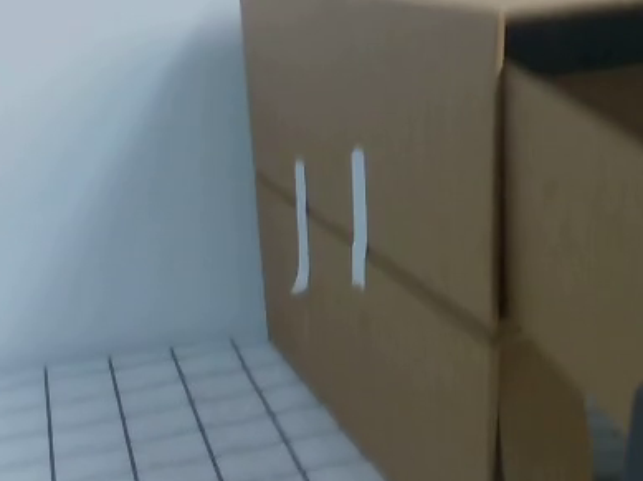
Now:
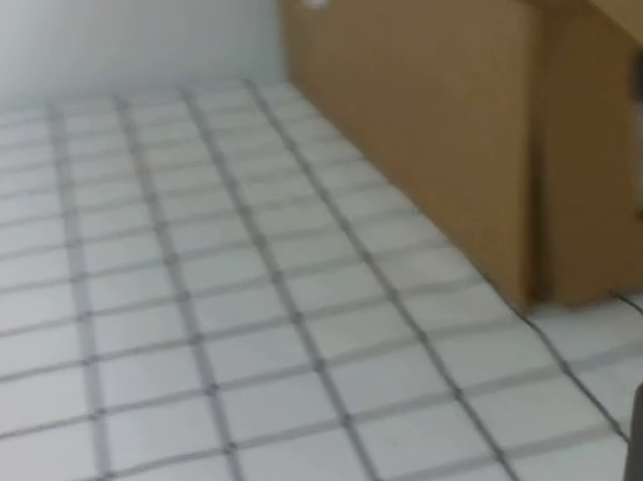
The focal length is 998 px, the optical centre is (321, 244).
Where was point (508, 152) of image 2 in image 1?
[467, 454]
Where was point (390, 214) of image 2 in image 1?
out of view
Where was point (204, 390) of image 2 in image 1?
out of view
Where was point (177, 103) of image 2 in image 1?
[165, 365]
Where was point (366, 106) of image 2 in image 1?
[341, 382]
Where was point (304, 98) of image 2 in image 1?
[286, 362]
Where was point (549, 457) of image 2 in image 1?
out of view
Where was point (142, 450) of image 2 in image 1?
out of view
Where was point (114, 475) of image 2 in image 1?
out of view
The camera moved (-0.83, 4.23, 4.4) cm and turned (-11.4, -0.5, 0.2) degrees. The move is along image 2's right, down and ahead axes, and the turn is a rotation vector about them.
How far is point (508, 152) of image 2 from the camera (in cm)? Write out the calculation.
In image 1: (467, 454)
Lens distortion: small
Corrected for the turn = (467, 454) rotated by (11.4, 0.5, -0.2) degrees = (473, 252)
Disparity in y = 252 - 152 = 100 px
Pixels from centre = 252 - 244 = 8 px
Depth = (focal length * move down - pixels from centre * move ahead) / disparity = (998 * 4.23 - 8 * 4.4) / 100 = (4221.54 - 35.2) / 100 = 4186.34 / 100 = 41.9 cm
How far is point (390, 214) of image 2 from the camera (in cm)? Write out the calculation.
In image 1: out of view, so can't triangulate
Depth by eye: about 55.2 cm
